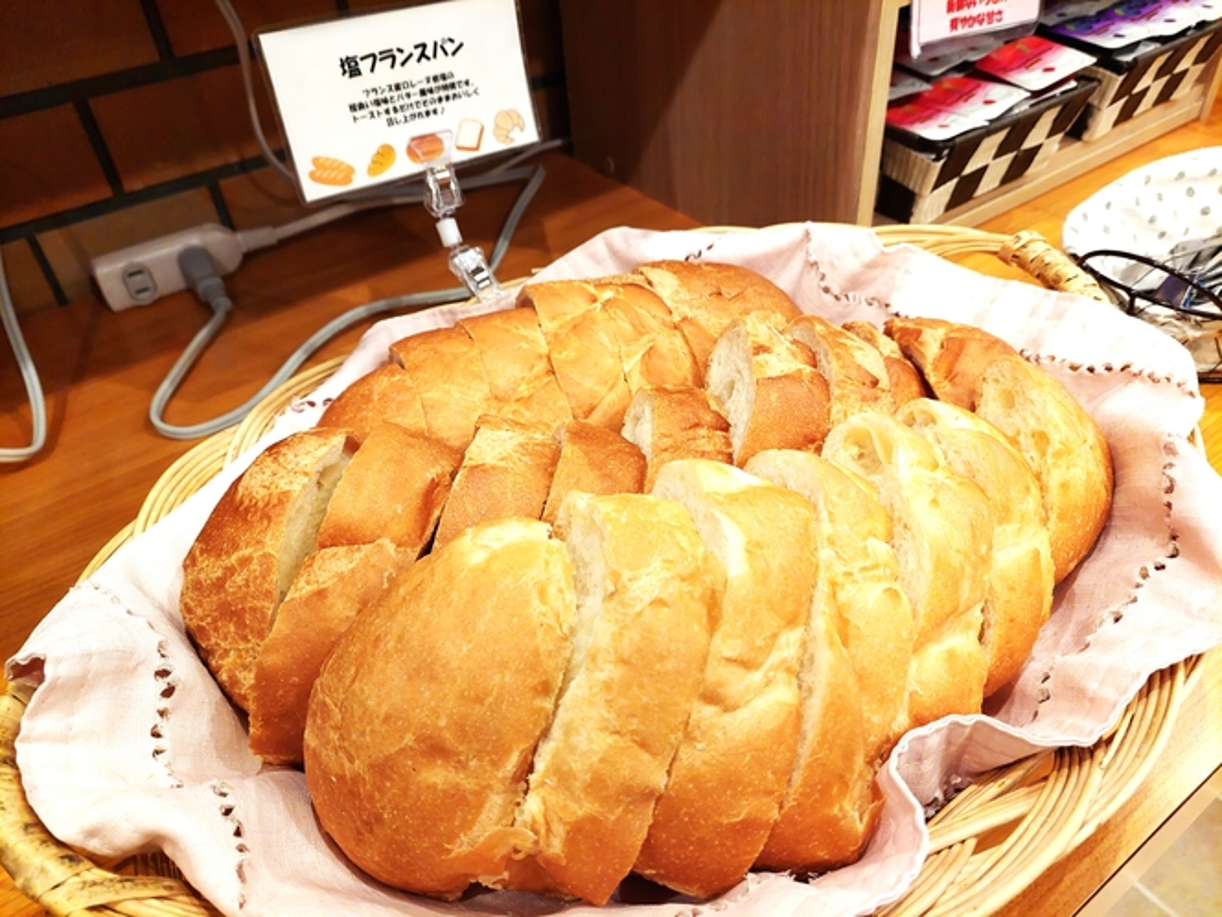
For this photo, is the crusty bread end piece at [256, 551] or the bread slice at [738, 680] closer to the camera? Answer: The bread slice.
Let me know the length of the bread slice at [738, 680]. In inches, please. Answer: 4.7 inches.
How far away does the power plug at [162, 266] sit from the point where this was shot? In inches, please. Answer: 23.5 inches.
